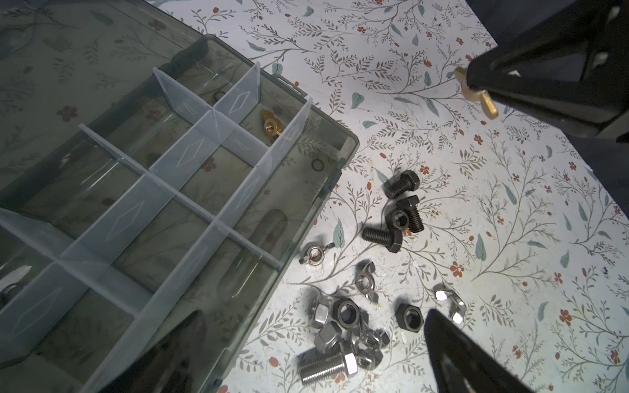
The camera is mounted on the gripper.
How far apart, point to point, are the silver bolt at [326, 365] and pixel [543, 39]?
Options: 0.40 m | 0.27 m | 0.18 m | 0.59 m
0.27 m
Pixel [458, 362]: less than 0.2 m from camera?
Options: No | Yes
Yes
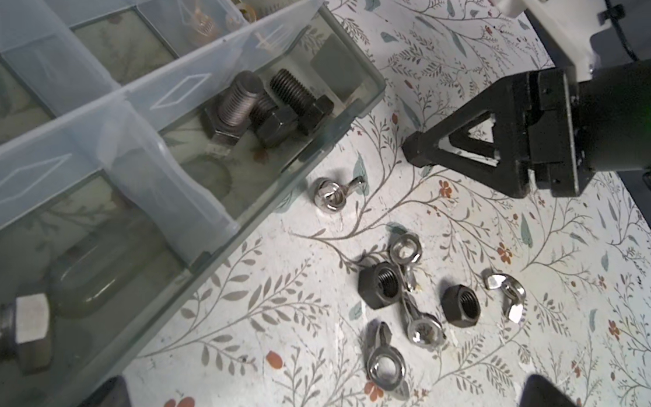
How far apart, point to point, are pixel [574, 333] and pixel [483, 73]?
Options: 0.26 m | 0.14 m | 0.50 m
0.26 m
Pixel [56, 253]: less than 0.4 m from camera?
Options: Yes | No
Yes
